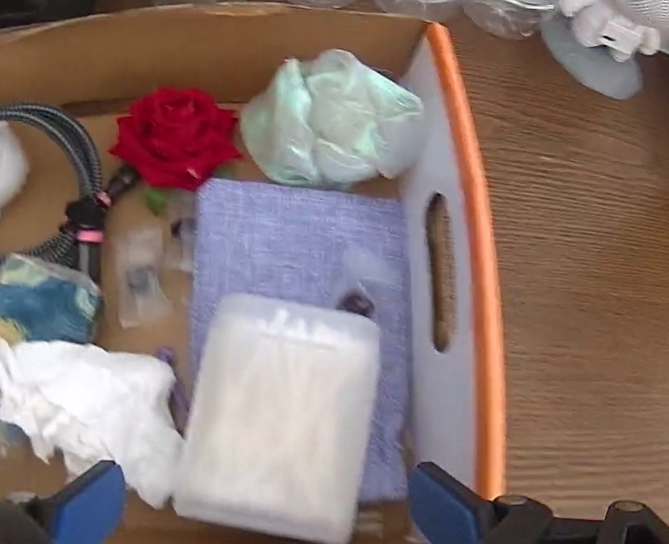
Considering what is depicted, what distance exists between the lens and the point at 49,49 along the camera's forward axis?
0.22 metres

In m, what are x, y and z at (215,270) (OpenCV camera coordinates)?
(-0.051, -0.001, 0.228)

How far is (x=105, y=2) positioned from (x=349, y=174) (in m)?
0.21

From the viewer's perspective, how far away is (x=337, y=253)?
0.24 meters

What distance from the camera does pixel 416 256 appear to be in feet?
0.80

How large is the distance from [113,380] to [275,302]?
0.232 feet

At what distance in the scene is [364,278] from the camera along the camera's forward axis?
0.24 metres

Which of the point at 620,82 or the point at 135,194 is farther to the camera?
the point at 620,82

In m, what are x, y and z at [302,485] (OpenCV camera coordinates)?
(-0.010, 0.073, 0.174)

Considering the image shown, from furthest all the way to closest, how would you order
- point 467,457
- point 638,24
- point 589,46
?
1. point 589,46
2. point 638,24
3. point 467,457

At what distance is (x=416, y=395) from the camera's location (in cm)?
22.5

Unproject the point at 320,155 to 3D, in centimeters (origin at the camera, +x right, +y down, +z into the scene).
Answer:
(-0.5, -5.2, 23.7)

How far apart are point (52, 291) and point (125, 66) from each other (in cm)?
11.5

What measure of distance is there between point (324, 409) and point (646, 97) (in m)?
0.34

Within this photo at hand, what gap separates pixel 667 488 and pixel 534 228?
162 mm

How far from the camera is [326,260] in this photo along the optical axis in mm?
242

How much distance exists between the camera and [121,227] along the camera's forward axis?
24.3cm

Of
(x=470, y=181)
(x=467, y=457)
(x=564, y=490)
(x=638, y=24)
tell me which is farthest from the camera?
(x=638, y=24)

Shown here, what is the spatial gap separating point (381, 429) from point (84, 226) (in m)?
0.16

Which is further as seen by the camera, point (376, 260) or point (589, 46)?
point (589, 46)

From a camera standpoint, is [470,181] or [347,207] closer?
[470,181]

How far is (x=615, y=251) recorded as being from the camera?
28.3 cm

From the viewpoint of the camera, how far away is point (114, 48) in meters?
0.22
